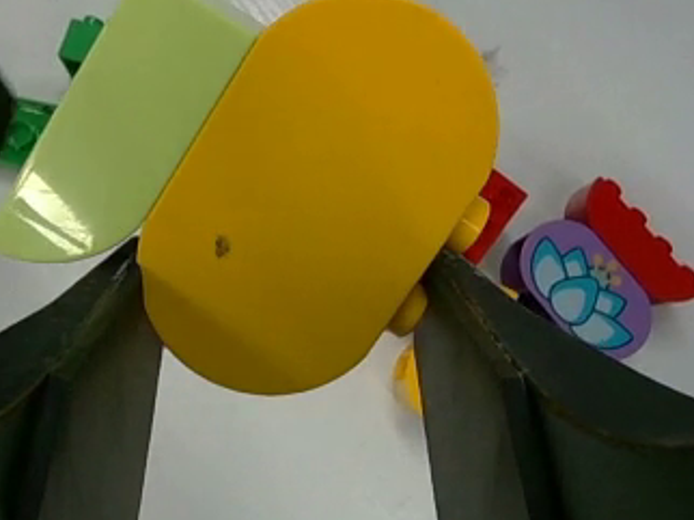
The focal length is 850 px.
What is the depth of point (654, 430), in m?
0.065
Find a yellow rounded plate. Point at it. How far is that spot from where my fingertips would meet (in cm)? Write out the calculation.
Where the fingertips would meet: at (285, 258), depth ~ 14.9 cm
Yellow rounded plate: at (339, 158), depth ~ 11.7 cm
Forward = object depth - fingertip depth = 11.7 - 14.9 = -3.2 cm
Right of the fingertips ~ 0.7 cm
Down from the fingertips ~ -1.8 cm
Straight-line distance = sqrt(forward**2 + right**2 + down**2) = sqrt((-3.2)**2 + 0.7**2 + (-1.8)**2) = 3.7 cm
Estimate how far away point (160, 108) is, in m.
0.117
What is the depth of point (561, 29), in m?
0.416
